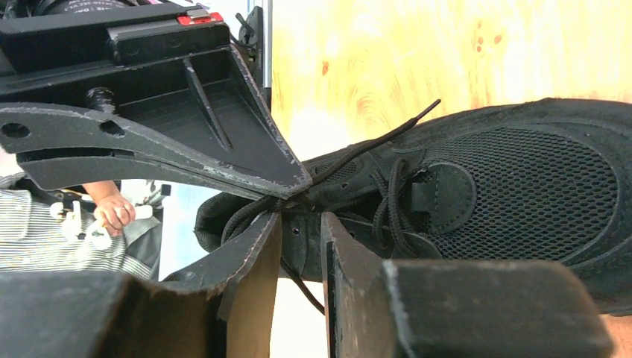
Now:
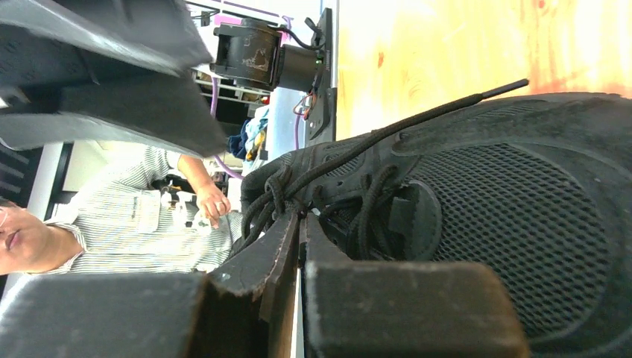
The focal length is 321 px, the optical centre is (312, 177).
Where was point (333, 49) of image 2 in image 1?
[265, 49]
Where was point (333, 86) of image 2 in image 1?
[266, 85]
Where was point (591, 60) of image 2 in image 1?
[516, 97]
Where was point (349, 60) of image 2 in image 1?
[287, 63]
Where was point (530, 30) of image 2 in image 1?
[470, 67]
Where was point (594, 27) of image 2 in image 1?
[517, 73]
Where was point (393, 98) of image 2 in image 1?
[340, 106]
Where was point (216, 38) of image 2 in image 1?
hidden
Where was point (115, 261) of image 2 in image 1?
out of view
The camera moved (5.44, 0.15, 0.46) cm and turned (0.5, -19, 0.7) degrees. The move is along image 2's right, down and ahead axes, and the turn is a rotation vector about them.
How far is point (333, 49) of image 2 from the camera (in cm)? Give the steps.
In image 1: (265, 49)
Lens distortion: small
Without the rotation = (265, 49) rotated by (-0.5, 19, -0.7) degrees = (371, 51)
Shift in x = 371 - 333 = 38 px
Pixels from centre = 371 - 312 = 59 px
Depth = (focal length * move right - pixels from centre * move ahead) / shift = (321 * 5.44 - 59 * 0.46) / 38 = (1746.24 - 27.14) / 38 = 1719.1 / 38 = 45.2 cm
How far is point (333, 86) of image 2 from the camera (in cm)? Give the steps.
In image 1: (266, 85)
Lens distortion: small
Without the rotation = (266, 85) rotated by (-0.5, 19, -0.7) degrees = (372, 87)
Shift in x = 372 - 333 = 39 px
Pixels from centre = 372 - 312 = 60 px
Depth = (focal length * move right - pixels from centre * move ahead) / shift = (321 * 5.44 - 60 * 0.46) / 39 = (1746.24 - 27.6) / 39 = 1718.64 / 39 = 44.1 cm
